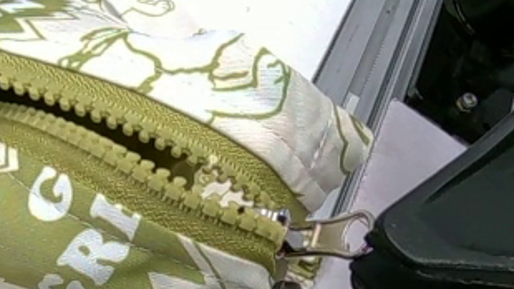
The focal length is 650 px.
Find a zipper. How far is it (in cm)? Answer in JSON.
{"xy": [264, 231], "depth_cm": 12.7}
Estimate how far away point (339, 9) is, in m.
0.41
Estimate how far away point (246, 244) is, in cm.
12.7
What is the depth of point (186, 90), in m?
0.13
